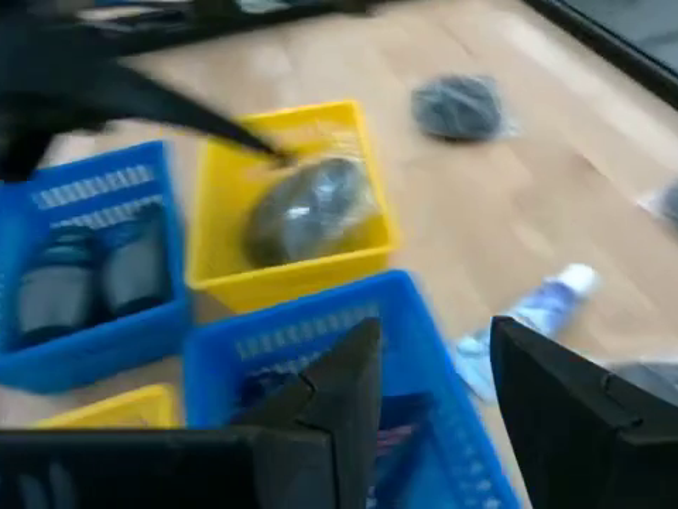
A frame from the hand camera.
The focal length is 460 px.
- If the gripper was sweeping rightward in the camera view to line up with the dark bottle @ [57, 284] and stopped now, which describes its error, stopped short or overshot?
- Overshot
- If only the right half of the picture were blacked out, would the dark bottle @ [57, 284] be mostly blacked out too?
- No
